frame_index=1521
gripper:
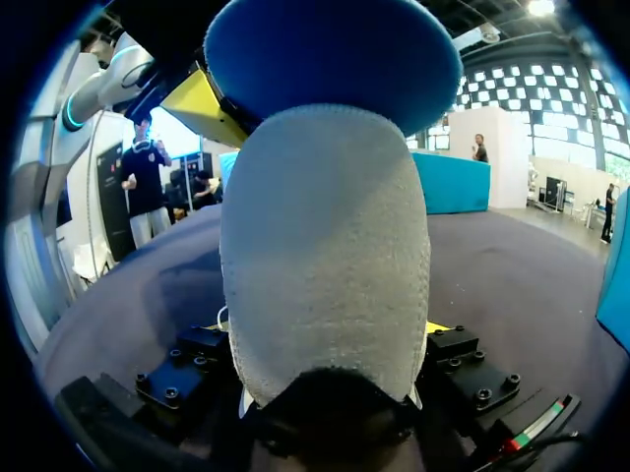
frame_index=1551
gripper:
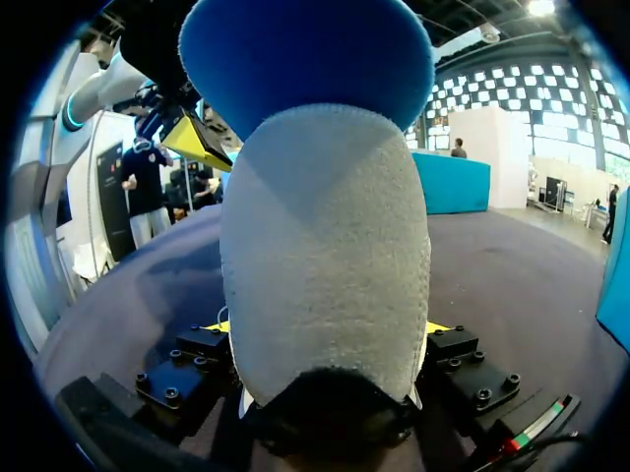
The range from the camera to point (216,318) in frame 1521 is 150 millimeters.
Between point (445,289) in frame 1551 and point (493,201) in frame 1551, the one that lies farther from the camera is point (493,201) in frame 1551.
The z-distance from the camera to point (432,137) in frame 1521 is 4990 millimeters.
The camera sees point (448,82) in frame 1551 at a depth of 3764 millimeters.
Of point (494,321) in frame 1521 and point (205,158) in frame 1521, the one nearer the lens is point (494,321) in frame 1521.
